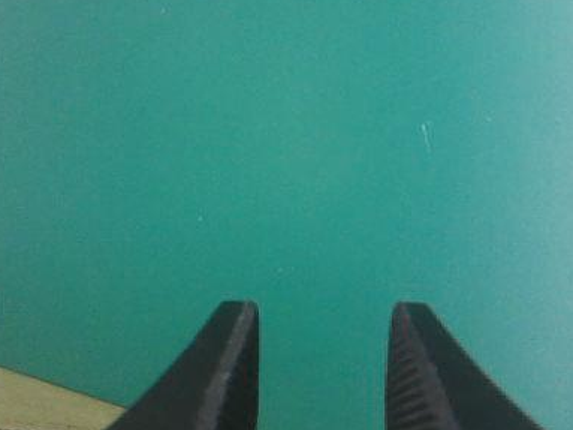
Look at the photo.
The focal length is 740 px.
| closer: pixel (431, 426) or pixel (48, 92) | pixel (431, 426) |
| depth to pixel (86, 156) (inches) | 15.8 |
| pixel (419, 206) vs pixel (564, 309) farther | pixel (419, 206) |
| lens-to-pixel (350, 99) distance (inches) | 12.4 |
